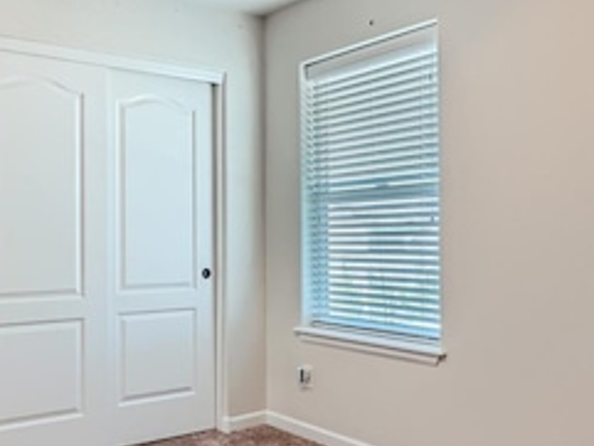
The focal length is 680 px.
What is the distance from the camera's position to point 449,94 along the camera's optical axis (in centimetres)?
316

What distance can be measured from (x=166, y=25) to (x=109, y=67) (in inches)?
17.2

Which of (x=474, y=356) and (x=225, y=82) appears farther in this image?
(x=225, y=82)

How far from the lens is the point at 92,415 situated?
3.40m

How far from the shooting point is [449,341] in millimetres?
3141

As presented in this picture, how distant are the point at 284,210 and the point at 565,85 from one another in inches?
68.0

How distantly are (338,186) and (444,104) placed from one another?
0.79 m

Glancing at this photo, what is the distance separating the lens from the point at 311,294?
3.93 metres

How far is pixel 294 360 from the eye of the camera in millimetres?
3950

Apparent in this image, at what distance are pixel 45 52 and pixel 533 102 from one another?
223 centimetres

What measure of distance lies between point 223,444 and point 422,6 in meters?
2.46

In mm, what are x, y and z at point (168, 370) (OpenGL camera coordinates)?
(-741, -834, -3746)

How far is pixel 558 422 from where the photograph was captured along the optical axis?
9.09ft

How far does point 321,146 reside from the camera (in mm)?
3861

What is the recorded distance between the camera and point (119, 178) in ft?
11.7

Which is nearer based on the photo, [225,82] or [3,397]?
[3,397]

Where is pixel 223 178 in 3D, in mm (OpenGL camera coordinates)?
(-458, 257, -3973)

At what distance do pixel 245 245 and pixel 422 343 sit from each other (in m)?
1.27

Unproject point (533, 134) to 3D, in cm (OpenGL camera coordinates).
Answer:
(92, 35, -287)

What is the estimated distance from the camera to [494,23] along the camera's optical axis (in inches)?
118

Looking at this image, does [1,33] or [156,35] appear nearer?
[1,33]
